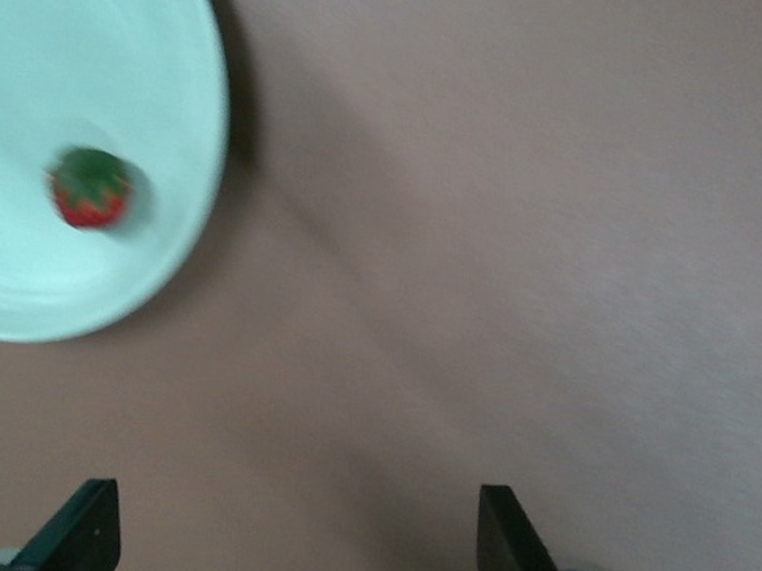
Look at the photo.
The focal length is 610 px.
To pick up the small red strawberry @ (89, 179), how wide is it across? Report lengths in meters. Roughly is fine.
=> 0.03
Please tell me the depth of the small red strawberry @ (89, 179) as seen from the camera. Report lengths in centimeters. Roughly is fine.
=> 23
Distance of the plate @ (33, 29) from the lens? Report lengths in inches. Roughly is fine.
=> 10
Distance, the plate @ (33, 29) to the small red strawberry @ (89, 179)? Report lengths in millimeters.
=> 68
